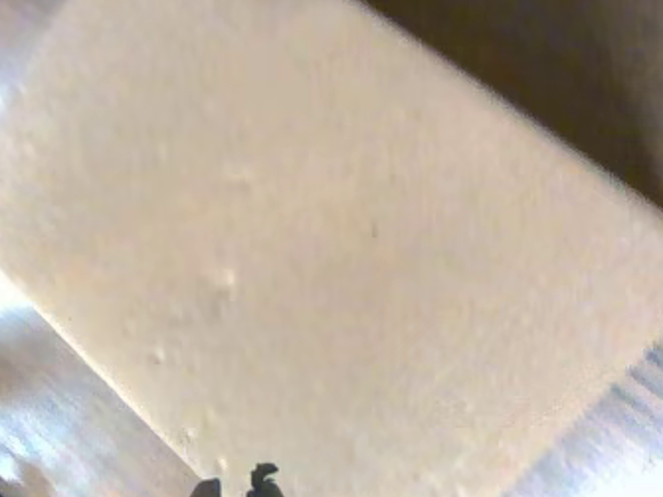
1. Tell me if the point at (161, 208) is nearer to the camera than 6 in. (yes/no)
No
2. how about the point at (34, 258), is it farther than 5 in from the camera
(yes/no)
Yes
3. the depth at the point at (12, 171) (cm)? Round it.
Approx. 21 cm
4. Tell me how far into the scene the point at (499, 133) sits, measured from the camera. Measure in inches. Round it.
Approx. 7 in
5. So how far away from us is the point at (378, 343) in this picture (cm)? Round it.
Approx. 18 cm
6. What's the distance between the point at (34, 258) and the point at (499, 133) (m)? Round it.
Approx. 0.15 m
